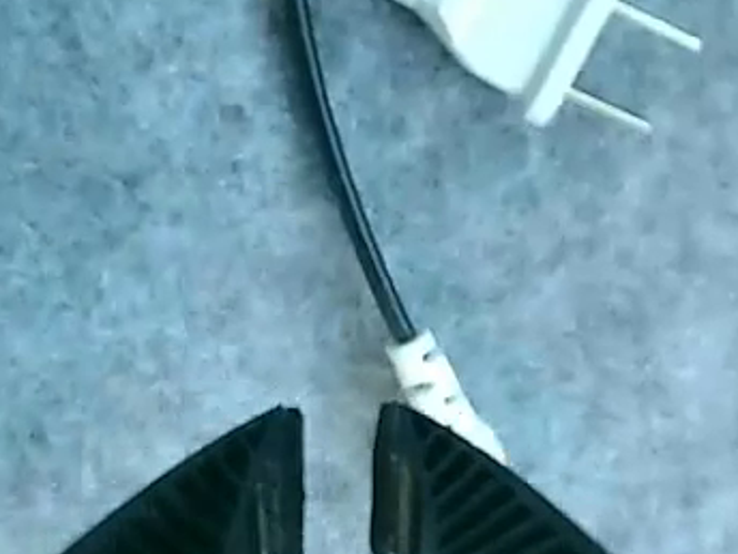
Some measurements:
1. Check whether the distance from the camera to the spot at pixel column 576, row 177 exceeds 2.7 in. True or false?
true
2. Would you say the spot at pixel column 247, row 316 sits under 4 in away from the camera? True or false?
false
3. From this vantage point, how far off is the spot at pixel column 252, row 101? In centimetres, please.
Its depth is about 13.5 cm.
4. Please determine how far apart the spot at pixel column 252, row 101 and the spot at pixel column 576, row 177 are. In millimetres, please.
48 mm or so.
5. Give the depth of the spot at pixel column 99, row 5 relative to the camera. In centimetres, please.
It's 12.8 cm away.
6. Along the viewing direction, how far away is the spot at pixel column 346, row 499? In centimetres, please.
Looks like 16.6 cm.
